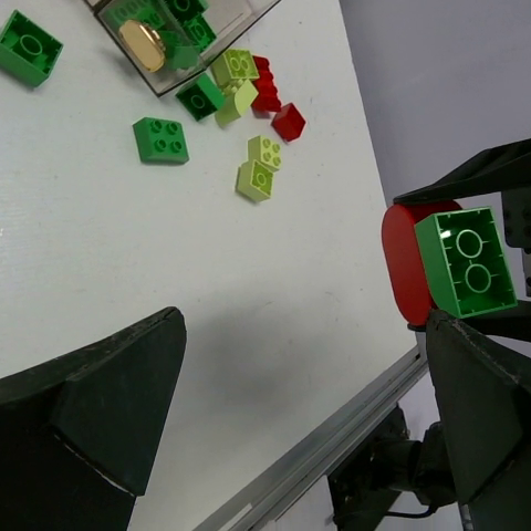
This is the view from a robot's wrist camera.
**Question:** In image coordinates, must the square green brick seen at (264,149) move up or down to reach the green lego seen at (25,50)?
**Answer:** up

**Question:** State whether the square green brick seen at (264,149) lies to the right or left of the green lego seen at (25,50) as seen in the image.
**Answer:** right

**Question:** The green lego seen at (25,50) is the target. Which way does the red lego seen at (289,122) have to move in the image to reach it, right or left?
**Answer:** left

**Question:** Would the gripper, opening to 9 centimetres, be wide enough for the red lego seen at (289,122)? Reply YES or NO.
**Answer:** YES

**Question:** Suppose the green lego seen at (25,50) doesn't move. Would the red lego seen at (289,122) have to travel farther from the camera or closer to the camera to reach it?
**Answer:** closer

**Question:** Which way does the green lego seen at (25,50) need to move relative to the camera to reach the square green brick seen at (264,149), farther or closer?
**Answer:** farther

